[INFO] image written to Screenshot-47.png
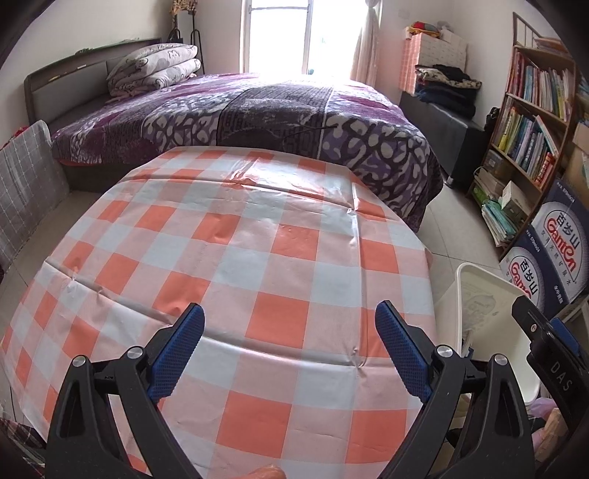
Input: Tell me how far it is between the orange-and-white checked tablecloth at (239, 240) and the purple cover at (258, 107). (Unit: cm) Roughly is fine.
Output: 38 cm
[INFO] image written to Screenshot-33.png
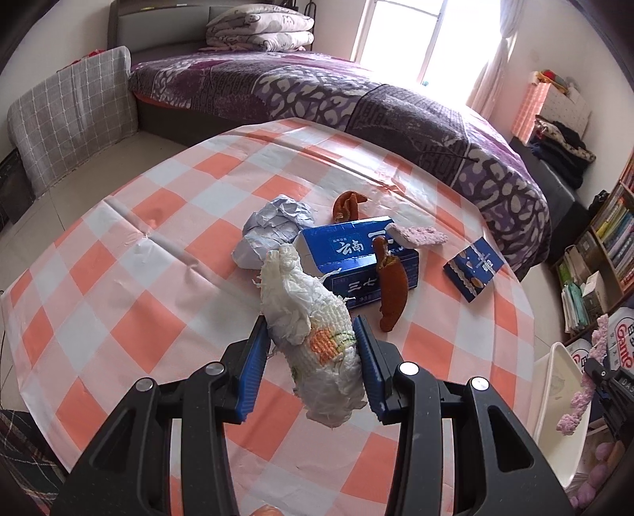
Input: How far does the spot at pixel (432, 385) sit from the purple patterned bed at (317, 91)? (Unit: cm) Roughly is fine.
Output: 60 cm
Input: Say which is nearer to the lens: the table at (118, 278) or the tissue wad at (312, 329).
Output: The tissue wad
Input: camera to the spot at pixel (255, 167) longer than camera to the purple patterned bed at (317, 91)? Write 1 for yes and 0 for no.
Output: 0
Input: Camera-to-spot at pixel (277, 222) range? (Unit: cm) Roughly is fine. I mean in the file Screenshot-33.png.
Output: 21 cm
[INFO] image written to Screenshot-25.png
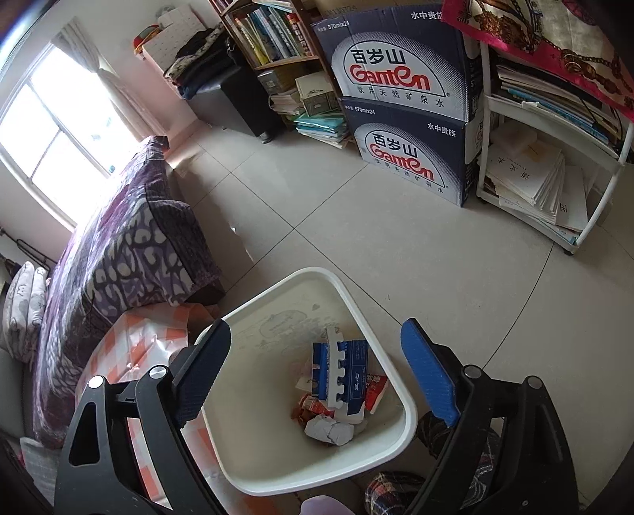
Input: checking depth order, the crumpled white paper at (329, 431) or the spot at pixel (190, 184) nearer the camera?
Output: The crumpled white paper at (329, 431)
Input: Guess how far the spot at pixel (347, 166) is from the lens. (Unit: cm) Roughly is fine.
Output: 75 cm
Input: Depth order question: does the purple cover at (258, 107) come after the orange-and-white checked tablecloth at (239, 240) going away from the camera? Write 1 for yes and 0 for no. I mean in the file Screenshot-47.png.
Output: 1
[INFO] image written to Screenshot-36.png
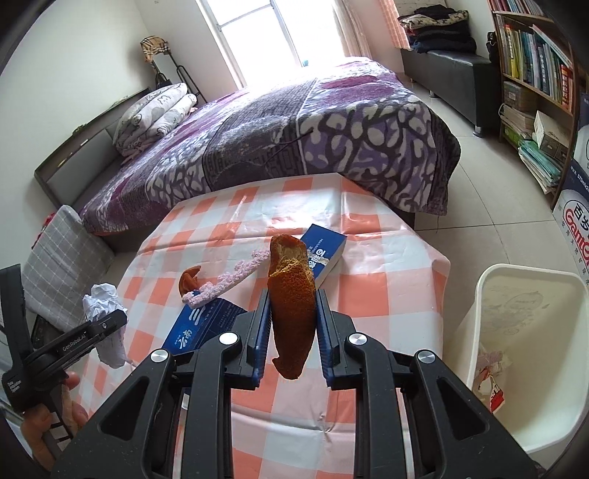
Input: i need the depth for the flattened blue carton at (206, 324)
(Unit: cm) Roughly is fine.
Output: 23 cm
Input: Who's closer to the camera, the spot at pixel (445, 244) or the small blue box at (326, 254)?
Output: The small blue box at (326, 254)
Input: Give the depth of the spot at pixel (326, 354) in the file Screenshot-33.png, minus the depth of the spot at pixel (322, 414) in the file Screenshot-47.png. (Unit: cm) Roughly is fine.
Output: -6 cm
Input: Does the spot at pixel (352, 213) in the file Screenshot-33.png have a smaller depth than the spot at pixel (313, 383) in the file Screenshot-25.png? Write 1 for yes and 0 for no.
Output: 1
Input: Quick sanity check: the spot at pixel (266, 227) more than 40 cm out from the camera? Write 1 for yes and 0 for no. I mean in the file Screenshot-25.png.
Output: 1
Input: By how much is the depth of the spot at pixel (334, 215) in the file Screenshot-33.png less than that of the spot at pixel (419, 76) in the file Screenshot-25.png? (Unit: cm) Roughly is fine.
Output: 6 cm
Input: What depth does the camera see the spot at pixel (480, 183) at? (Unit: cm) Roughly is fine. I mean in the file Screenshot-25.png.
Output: 45 cm
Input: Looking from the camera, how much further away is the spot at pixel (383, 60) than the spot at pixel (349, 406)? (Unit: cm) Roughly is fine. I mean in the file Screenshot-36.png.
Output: 139 cm
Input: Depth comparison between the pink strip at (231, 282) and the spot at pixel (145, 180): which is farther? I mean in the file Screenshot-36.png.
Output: The spot at pixel (145, 180)
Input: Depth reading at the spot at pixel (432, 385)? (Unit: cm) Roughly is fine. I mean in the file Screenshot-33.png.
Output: 6 cm
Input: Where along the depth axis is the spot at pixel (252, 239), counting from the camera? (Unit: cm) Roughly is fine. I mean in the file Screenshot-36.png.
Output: 35 cm
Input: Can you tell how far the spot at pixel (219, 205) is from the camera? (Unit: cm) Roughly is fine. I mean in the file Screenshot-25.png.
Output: 94 cm
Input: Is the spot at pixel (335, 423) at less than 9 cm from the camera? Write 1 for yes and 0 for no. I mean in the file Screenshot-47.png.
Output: 0
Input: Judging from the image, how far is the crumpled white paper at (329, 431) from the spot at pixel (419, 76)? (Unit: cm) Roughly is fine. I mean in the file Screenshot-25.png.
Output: 65 cm
